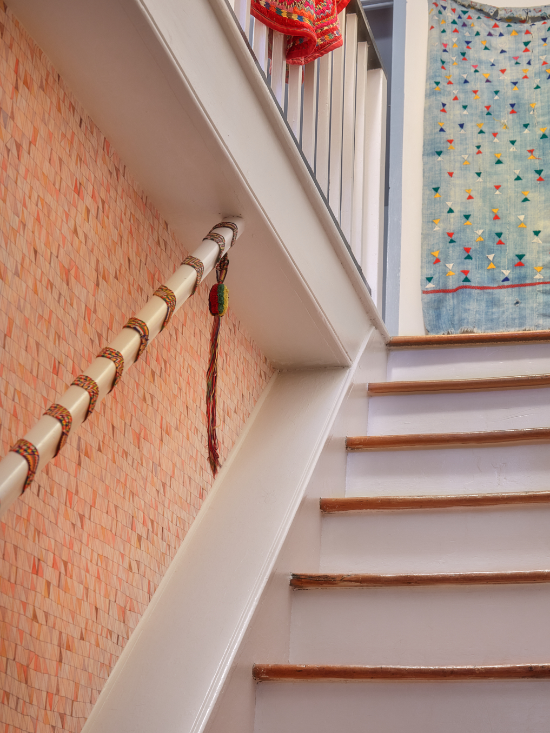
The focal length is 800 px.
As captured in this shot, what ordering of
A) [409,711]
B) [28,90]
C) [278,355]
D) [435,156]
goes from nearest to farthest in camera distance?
[28,90], [409,711], [278,355], [435,156]

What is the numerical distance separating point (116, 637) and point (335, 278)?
0.89 metres

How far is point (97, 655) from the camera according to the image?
111 cm

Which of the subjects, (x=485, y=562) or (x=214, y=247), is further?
(x=485, y=562)

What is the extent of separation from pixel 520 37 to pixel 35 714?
2.92 metres

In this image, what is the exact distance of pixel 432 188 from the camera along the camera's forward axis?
116 inches

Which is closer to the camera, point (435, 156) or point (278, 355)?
point (278, 355)

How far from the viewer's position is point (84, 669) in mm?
1077

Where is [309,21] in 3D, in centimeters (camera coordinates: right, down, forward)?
(7, -68, 160)

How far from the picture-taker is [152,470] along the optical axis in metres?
1.30

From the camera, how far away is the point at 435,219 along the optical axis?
115 inches

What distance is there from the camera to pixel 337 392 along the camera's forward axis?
5.86ft

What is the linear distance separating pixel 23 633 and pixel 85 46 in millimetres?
729

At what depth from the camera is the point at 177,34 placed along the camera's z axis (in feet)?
3.48

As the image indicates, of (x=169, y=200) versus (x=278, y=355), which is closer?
(x=169, y=200)

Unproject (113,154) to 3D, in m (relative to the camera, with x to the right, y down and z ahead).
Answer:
(-0.24, -0.32, 1.22)

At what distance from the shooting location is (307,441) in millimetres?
1645

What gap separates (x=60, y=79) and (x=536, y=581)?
3.50 ft

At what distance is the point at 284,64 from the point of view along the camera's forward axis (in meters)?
1.62

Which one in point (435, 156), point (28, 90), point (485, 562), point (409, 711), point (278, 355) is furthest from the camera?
point (435, 156)

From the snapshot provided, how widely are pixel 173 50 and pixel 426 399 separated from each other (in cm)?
120

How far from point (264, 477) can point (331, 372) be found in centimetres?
38

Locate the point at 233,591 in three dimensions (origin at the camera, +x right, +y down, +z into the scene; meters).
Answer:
(-0.07, 0.36, 1.28)
